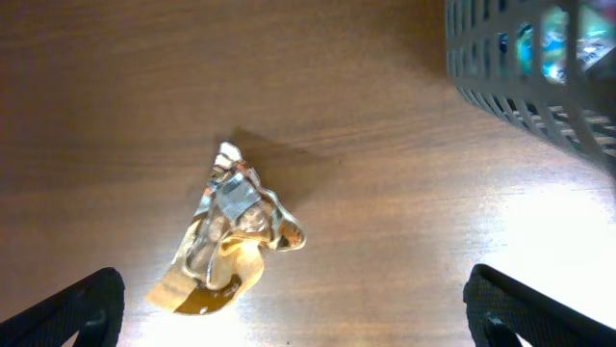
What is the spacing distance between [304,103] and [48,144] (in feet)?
1.057

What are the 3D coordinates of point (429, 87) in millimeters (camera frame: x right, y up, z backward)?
(124, 89, -319)

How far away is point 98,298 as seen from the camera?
0.083 meters

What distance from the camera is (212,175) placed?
365 mm

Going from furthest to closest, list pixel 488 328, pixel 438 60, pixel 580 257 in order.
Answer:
1. pixel 580 257
2. pixel 438 60
3. pixel 488 328

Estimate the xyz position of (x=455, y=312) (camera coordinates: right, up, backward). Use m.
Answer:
(0.184, -0.173, -0.387)

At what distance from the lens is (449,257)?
36.8 cm

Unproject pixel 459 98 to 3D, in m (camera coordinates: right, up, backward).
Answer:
(0.155, 0.077, -0.319)

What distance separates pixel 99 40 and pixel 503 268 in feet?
1.736

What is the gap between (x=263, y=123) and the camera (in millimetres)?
348

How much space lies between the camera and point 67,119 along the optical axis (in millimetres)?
371

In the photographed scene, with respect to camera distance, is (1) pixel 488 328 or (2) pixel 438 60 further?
(2) pixel 438 60

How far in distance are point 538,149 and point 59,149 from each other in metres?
0.553

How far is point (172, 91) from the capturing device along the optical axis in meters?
0.348

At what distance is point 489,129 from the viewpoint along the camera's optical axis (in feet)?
1.064

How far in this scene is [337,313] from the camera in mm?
405

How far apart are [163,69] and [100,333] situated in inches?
12.59

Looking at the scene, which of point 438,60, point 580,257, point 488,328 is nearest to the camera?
point 488,328

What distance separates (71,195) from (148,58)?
8.24 inches

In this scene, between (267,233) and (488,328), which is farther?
(267,233)

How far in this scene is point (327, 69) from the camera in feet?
1.067

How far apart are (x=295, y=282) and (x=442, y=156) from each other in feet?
0.765

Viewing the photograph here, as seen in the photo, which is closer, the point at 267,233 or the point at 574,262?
the point at 267,233
